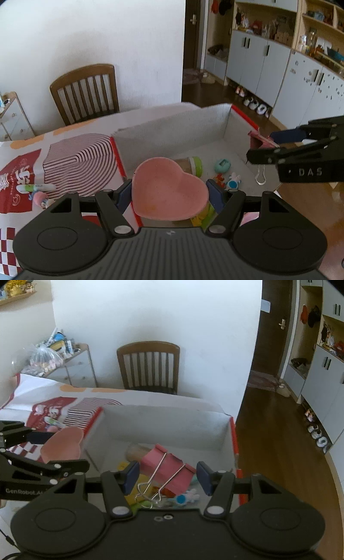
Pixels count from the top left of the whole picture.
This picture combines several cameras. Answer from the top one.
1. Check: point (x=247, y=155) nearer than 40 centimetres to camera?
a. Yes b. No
a
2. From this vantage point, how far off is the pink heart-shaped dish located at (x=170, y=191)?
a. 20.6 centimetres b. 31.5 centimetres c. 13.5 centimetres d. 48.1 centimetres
c
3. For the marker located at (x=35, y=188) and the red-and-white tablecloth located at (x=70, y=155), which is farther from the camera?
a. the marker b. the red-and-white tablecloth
b
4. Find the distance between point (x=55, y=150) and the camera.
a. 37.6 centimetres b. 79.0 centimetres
a
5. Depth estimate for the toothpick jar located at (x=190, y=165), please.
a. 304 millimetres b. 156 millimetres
a
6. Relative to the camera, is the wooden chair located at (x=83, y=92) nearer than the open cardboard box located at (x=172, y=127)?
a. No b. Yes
a
